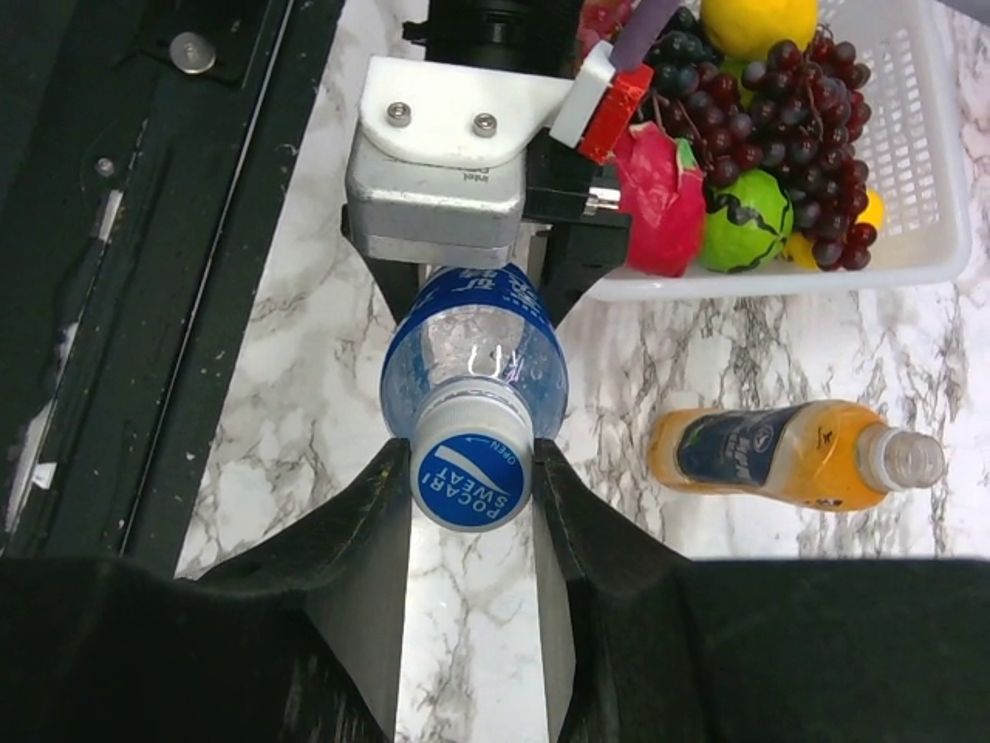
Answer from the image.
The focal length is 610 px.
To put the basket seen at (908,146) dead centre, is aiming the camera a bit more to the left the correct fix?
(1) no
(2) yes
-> (1)
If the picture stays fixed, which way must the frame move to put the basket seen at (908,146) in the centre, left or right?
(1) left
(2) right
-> (2)
